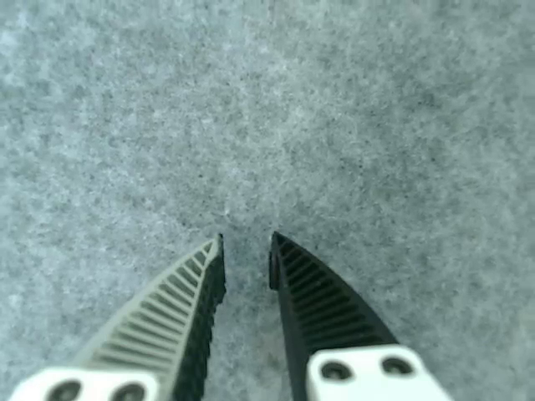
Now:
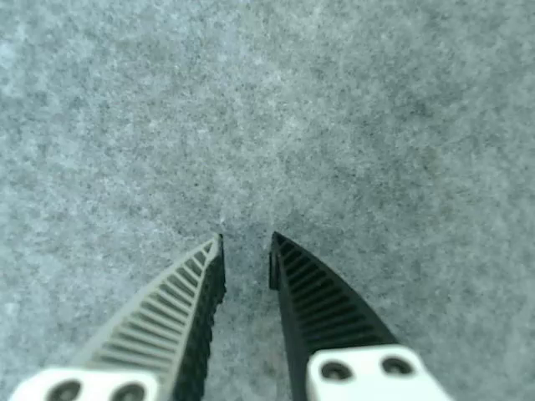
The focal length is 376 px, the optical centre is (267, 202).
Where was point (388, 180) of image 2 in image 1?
[395, 172]
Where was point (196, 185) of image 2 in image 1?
[200, 176]
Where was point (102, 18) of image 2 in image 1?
[105, 5]
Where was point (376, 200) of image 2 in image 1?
[383, 192]
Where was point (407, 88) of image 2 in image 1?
[415, 78]
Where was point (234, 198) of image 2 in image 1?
[239, 189]
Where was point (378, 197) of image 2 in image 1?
[384, 189]
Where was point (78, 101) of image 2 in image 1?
[81, 90]
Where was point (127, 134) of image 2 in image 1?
[130, 124]
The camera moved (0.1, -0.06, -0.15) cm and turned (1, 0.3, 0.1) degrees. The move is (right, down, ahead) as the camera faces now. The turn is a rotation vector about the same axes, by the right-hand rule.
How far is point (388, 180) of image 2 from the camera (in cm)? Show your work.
In image 1: (395, 172)
Lens distortion: small
With the camera's turn undone = (395, 172) rotated by (-1, -0.3, -0.1) degrees = (393, 178)
Shift in x = 393 - 388 = 5 px, too small to triangulate
Estimated depth: about 13.2 cm
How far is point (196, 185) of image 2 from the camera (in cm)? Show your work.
In image 1: (200, 176)
Lens distortion: small
With the camera's turn undone = (200, 176) rotated by (-1, -0.3, -0.1) degrees = (198, 183)
Shift in x = 198 - 196 = 2 px, too small to triangulate
Estimated depth: about 12.4 cm
